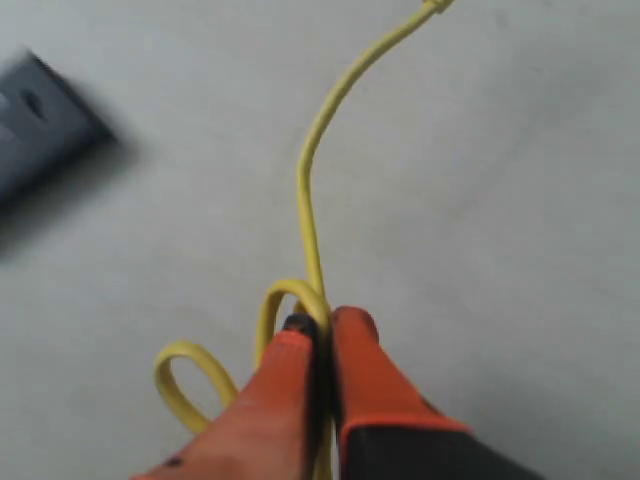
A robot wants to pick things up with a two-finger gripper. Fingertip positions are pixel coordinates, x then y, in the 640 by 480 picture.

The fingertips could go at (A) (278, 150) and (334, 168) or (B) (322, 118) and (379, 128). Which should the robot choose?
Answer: A

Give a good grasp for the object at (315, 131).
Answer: [[268, 134], [341, 177]]

